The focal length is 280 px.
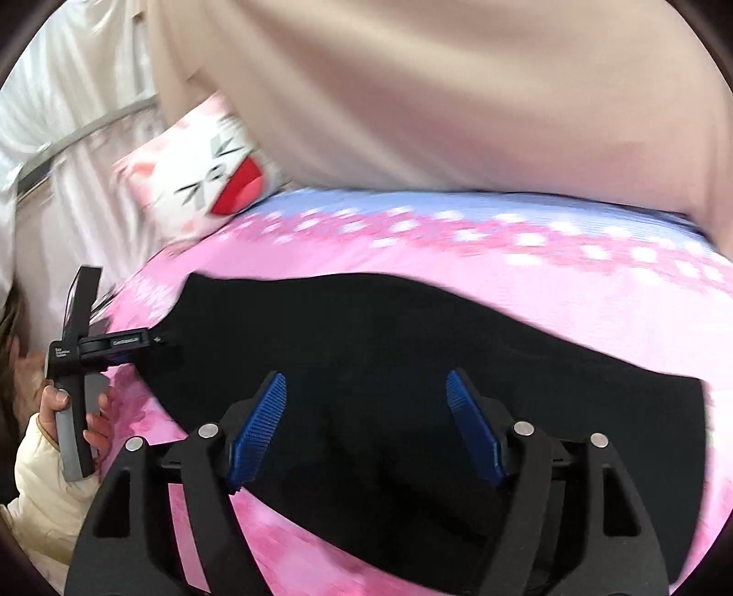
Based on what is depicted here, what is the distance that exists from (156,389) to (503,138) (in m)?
0.494

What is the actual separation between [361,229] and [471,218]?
0.476 feet

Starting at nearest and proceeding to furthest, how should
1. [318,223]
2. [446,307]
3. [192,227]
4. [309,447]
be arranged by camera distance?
[309,447] → [446,307] → [318,223] → [192,227]

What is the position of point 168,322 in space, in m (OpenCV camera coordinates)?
(-0.235, 0.029, 0.275)

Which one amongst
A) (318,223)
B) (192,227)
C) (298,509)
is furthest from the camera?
(192,227)

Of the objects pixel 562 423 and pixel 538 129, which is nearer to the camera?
pixel 562 423

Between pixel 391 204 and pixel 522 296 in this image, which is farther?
pixel 391 204

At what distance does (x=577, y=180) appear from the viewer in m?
0.298

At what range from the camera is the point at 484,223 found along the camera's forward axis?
31.9cm

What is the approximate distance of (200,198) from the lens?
0.524m

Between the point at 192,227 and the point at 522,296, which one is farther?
the point at 192,227

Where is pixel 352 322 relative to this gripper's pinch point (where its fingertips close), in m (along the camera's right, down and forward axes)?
(-0.010, -0.018, 0.080)

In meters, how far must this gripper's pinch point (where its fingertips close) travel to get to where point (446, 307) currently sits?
0.094

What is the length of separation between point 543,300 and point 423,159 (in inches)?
12.50

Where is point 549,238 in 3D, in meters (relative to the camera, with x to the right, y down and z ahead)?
(0.212, -0.069, 0.270)

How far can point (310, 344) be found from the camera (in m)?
0.202

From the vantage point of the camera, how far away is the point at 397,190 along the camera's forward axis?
469 mm

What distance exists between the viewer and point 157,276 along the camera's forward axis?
0.403 meters

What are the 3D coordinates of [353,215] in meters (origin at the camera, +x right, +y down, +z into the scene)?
(-0.018, -0.124, 0.409)

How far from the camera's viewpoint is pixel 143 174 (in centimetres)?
44.3

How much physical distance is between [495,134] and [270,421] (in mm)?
399

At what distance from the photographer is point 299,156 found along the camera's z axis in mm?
531

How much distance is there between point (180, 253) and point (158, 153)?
260 millimetres

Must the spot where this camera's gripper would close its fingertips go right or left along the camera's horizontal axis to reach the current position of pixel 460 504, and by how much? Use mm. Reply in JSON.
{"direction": "right", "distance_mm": 44}

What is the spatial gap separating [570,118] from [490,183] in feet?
0.608

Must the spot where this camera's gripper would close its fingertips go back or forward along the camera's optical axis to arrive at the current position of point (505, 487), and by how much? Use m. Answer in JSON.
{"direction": "back", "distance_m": 0.071}

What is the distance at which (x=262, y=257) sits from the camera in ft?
1.167
